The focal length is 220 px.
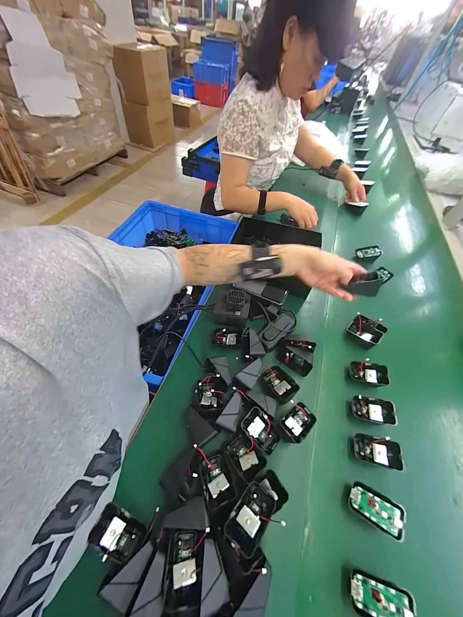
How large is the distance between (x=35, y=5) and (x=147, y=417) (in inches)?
113.13

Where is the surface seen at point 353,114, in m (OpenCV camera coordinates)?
(1.015, -1.622, 1.850)

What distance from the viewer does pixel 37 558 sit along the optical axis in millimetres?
183

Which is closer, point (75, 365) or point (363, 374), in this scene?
point (75, 365)

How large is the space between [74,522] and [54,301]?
21.4 centimetres

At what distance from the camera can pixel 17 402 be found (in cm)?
15.7

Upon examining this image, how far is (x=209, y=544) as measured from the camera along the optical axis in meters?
0.291

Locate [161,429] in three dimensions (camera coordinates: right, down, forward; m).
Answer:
(-0.119, 0.208, 0.380)

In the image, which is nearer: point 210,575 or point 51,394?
point 51,394

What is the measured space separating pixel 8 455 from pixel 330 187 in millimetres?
1213

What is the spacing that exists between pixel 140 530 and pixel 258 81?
1.070m

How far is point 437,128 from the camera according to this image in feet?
4.705

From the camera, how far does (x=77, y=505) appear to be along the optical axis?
21.1 cm

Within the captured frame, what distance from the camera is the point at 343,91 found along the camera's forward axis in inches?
69.58

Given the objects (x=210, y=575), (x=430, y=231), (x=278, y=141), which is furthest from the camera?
(x=430, y=231)

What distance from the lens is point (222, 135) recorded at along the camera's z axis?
698 millimetres

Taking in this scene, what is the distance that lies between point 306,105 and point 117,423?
2.617 meters

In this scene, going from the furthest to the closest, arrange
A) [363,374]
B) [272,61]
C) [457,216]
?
[457,216] > [272,61] > [363,374]

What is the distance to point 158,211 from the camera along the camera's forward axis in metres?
0.880

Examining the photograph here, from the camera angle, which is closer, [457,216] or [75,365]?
[75,365]

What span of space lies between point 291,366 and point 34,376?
41.8 centimetres

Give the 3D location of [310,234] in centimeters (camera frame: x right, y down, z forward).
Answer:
(22.8, -21.5, 64.5)

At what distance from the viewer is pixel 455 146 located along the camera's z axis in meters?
1.442
